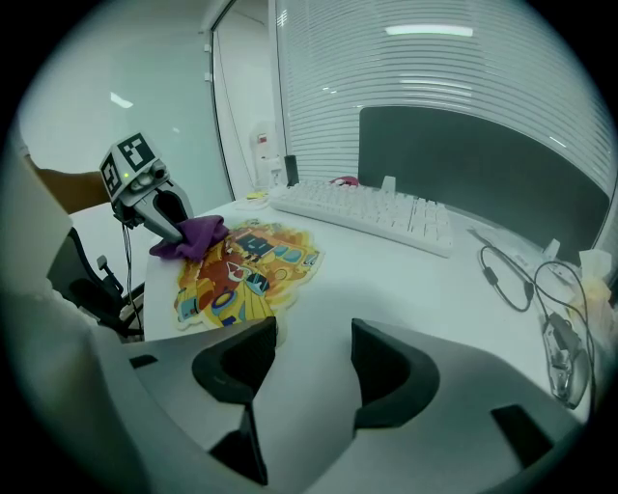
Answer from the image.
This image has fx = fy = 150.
camera range to the spot at 306,205	28 centimeters
spatial distance the spot at 365,127 to the spot at 338,261	42 centimeters
which farther the spot at 338,261 or the spot at 363,134	the spot at 363,134
direct distance the spot at 363,134–the spot at 306,205	31 centimeters
distance from camera to the spot at 223,206	41 centimeters
depth to the spot at 408,267	16 centimeters
